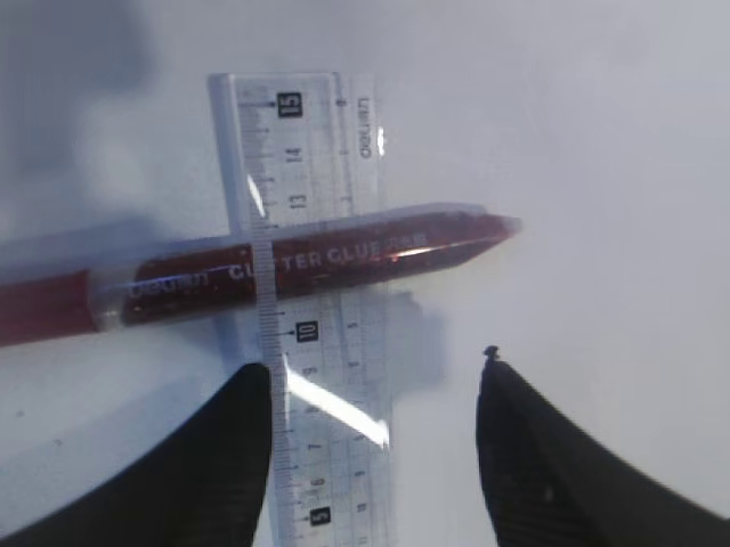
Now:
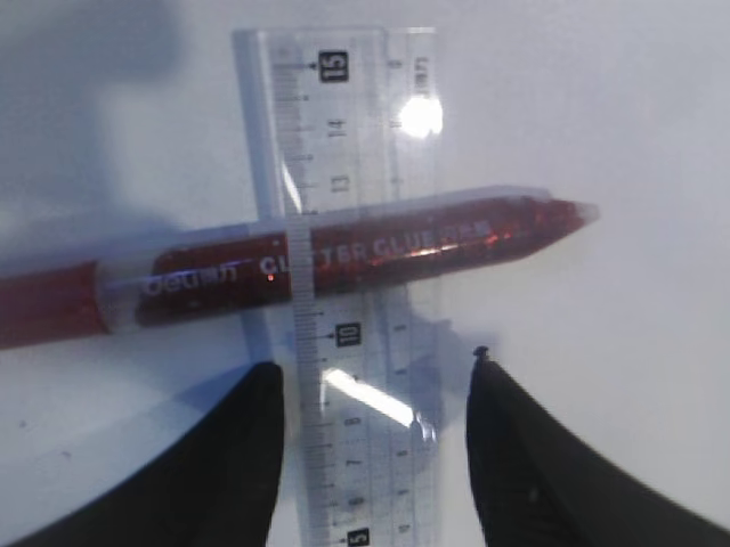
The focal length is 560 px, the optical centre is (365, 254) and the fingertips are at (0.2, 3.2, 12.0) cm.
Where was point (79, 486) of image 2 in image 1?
[70, 472]
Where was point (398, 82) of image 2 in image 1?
[344, 117]
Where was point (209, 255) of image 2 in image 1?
[185, 264]
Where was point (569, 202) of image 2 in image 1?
[497, 216]
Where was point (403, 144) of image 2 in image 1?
[350, 168]
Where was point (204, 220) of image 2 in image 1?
[182, 233]
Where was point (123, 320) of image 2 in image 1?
[110, 320]
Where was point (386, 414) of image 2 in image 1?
[342, 402]
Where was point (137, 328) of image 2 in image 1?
[122, 327]
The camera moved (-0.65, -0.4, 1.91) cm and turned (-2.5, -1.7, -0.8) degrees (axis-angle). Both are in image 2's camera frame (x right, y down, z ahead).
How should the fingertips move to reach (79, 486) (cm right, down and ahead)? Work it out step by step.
Match in image 1: (70, 472)
Lens distortion: small
With the camera's turn undone = (70, 472) rotated by (2.5, 1.7, 0.8) degrees = (93, 437)
Parallax in y = 437 - 486 = -49 px
Pixels from centre = 437 - 254 = 183 px
Depth = (focal length · move down - pixels from centre · move ahead) / parallax = (560 · (-0.4) - 183 · 1.91) / (-49) = (-224 - 349.53) / (-49) = -573.53 / (-49) = 11.7 cm
Right of the camera = (x - centre x) · depth / focal length = (79 - 365) · 11.7 / 560 = -6.0 cm
Down from the camera = (y - centre y) · depth / focal length = (486 - 254) · 11.7 / 560 = 4.8 cm
Offset = (right, down, depth) - fingertips = (-6.0, 4.8, 11.7) - (0.2, 3.2, 12.0) = (-6.2, 1.6, -0.3) cm
Would closing now pinch that exact spot? no
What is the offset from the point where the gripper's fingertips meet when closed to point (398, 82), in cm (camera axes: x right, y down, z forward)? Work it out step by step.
Match in image 1: (344, 117)
Lens distortion: small
With the camera's turn undone = (344, 117) rotated by (2.5, 1.7, 0.8) degrees = (363, 91)
Parallax in x = 363 - 398 = -35 px
Pixels from centre = 363 - 365 = -2 px
Depth = (focal length · move right - pixels from centre · move ahead) / parallax = (560 · (-0.65) - (-2) · 1.91) / (-35) = (-364 - (-3.82)) / (-35) = -360.18 / (-35) = 10.3 cm
Right of the camera = (x - centre x) · depth / focal length = (398 - 365) · 10.3 / 560 = 0.6 cm
Down from the camera = (y - centre y) · depth / focal length = (82 - 254) · 10.3 / 560 = -3.2 cm
Offset = (right, down, depth) - fingertips = (0.6, -3.2, 10.3) - (0.2, 3.2, 12.0) = (0.4, -6.4, -1.7) cm
Would closing now pinch that exact spot? no
